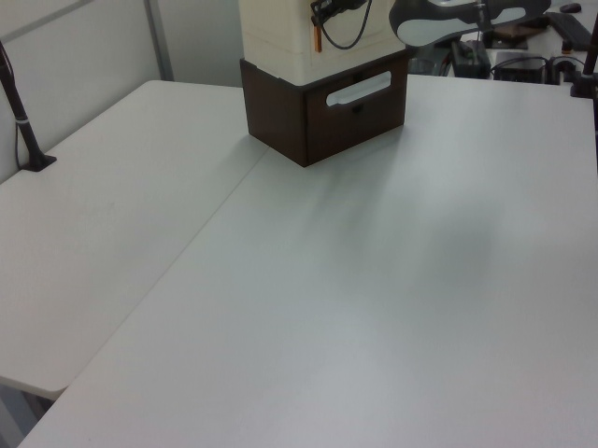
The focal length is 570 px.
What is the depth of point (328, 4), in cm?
112.8
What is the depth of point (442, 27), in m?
0.956
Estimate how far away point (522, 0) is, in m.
0.881
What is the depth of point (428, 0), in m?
0.951
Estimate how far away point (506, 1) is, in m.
0.889
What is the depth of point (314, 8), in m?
1.131
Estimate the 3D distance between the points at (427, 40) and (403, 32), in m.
0.045
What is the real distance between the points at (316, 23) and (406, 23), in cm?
31.4
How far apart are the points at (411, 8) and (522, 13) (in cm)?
17.5
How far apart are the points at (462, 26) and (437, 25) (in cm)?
4.1
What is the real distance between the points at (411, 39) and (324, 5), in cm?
23.1
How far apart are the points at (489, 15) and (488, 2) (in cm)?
2.1
